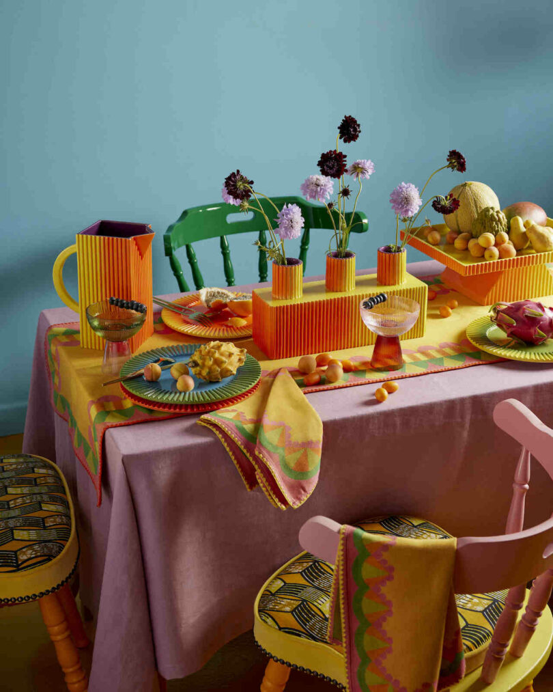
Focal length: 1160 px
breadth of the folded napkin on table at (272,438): 0.22 metres
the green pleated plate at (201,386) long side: 0.26 metres
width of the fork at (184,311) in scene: 0.02 metres
